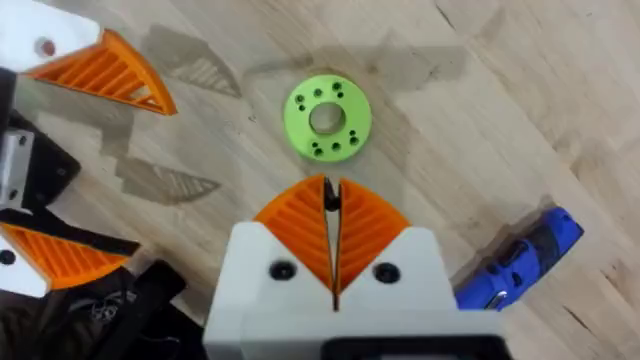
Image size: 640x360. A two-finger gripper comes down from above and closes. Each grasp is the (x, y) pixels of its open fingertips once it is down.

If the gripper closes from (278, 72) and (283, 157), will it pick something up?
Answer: No

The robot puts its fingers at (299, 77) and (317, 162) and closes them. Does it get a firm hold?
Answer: Yes

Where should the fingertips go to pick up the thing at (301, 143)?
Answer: [[325, 118], [379, 109]]

